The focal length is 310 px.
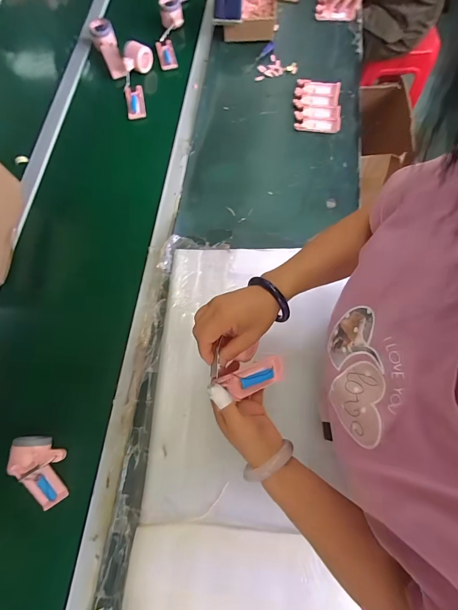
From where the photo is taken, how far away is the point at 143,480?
0.530 metres

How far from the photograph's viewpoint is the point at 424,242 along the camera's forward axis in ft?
0.828

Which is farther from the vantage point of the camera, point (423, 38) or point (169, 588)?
point (423, 38)

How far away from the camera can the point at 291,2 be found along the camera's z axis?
2.993 ft

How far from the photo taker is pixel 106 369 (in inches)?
40.45

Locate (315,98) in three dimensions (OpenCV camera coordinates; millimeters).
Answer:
(221, -530, 796)

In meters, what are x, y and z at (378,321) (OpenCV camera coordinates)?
(0.141, 0.016, 0.294)

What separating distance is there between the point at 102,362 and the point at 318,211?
804 millimetres

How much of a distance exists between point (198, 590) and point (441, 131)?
6.568 feet

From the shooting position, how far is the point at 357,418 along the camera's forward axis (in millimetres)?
300

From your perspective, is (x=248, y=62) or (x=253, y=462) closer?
(x=253, y=462)

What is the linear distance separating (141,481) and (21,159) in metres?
0.787

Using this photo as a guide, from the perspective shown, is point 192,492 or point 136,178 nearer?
point 192,492

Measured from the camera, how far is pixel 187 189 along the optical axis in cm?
72.6

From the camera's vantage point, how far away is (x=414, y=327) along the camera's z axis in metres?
0.264

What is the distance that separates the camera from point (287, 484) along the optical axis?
1.187 feet

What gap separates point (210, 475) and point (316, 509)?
0.747ft

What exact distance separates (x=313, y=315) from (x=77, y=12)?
1268 mm

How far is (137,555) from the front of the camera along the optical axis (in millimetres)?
492

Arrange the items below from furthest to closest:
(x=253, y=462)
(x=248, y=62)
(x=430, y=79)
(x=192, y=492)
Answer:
(x=430, y=79)
(x=248, y=62)
(x=192, y=492)
(x=253, y=462)

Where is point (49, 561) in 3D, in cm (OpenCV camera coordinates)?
(-37.9, 54.4, 66.0)

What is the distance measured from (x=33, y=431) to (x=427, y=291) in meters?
0.993

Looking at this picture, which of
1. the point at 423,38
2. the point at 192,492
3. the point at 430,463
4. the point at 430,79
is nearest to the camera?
the point at 430,463
